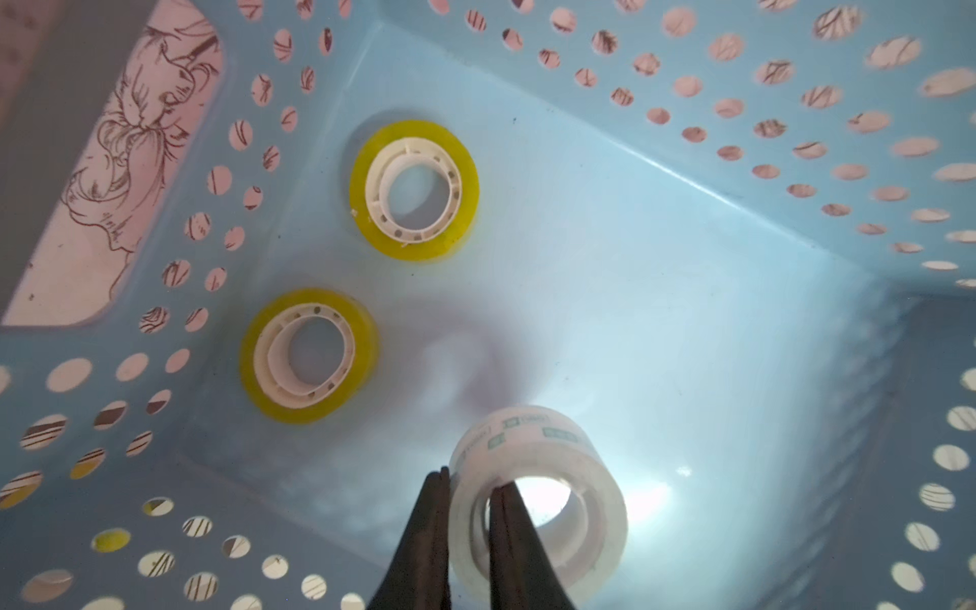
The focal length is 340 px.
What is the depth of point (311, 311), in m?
0.13
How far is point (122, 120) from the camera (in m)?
0.09
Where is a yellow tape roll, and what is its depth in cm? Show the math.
Pixel: (404, 145)
Edges: (349, 191), (479, 191)
Apparent span = 479 - 349 = 130 px
Actual span: about 5.0 cm
Depth = focal length * actual span / apparent span = 340 * 5.0 / 130 = 13.1 cm
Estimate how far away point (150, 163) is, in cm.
9.3
